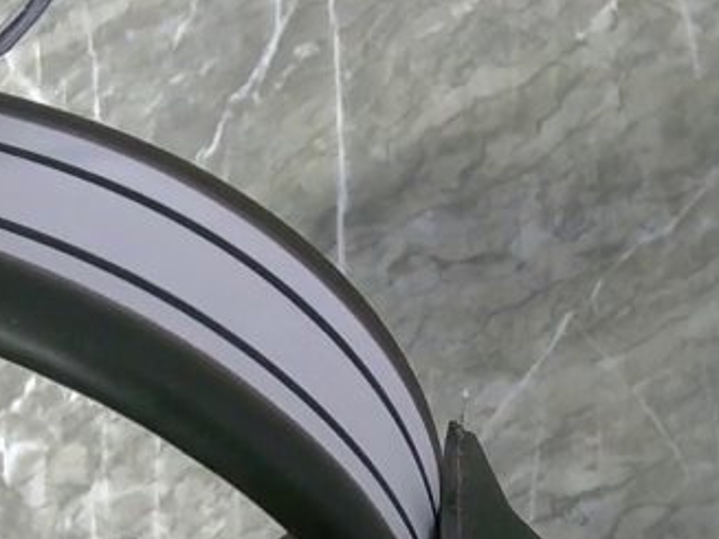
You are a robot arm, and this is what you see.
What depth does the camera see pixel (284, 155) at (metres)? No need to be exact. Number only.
0.33
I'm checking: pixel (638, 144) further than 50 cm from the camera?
No
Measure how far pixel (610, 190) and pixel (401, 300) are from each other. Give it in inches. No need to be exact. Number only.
3
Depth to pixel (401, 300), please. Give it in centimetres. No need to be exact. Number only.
31
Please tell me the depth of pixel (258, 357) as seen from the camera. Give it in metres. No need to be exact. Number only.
0.08
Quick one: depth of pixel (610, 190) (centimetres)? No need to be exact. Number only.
29
